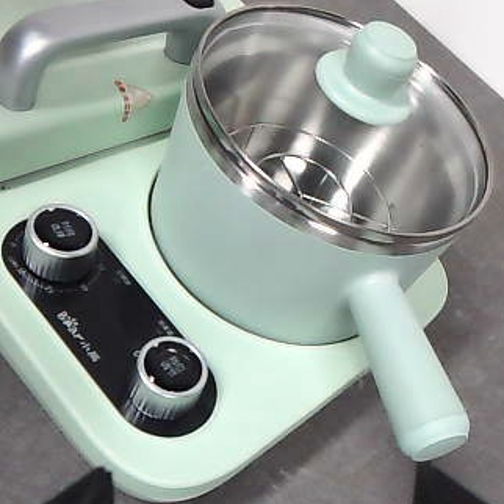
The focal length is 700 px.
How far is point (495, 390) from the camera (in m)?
0.484
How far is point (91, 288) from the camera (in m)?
0.343
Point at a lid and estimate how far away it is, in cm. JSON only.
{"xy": [318, 165], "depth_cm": 40.5}
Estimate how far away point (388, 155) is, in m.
0.399
